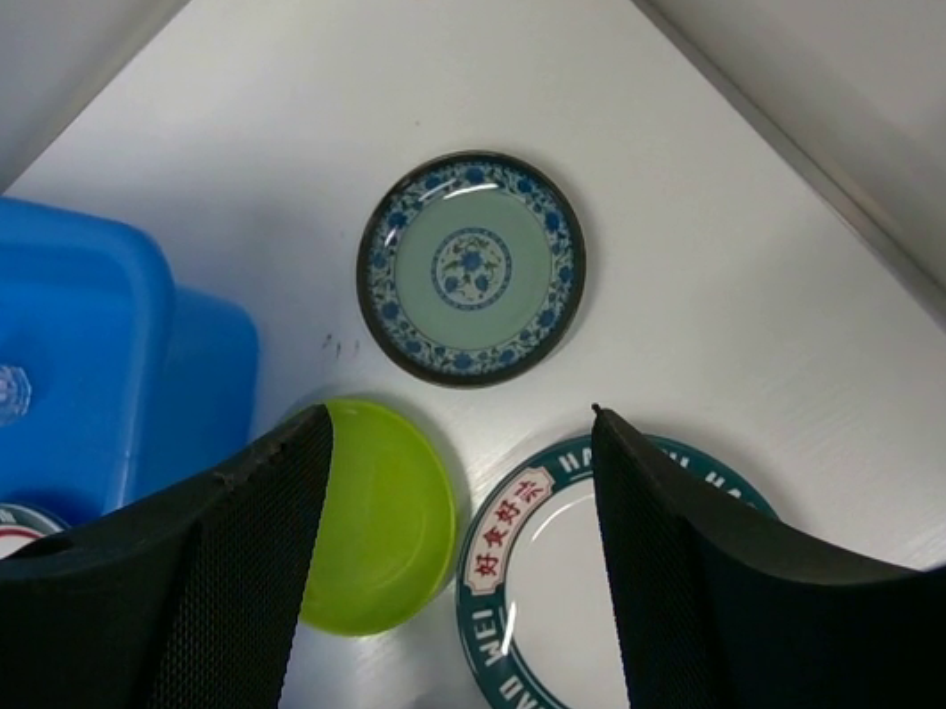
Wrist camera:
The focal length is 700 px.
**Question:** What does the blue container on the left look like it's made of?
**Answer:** Plastic

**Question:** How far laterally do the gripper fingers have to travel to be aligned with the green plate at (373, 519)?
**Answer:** 6.9 centimeters left.

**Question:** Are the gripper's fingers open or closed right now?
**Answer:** The gripper is open, with a wide gap between its fingers.

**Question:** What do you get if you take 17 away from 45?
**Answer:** Taking 17 away from 45 leaves 28.

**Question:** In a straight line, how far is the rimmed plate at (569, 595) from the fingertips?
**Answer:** Around 30.8 centimeters.

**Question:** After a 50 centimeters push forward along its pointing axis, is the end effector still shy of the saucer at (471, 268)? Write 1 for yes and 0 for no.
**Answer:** 0

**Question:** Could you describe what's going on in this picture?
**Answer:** A dark two-fingered gripper is held over a white surface with several round dishes on it, including one with a blue floral pattern, a plain lime one and one with lettering around its border. At the left is a blue plastic container with a few items inside.

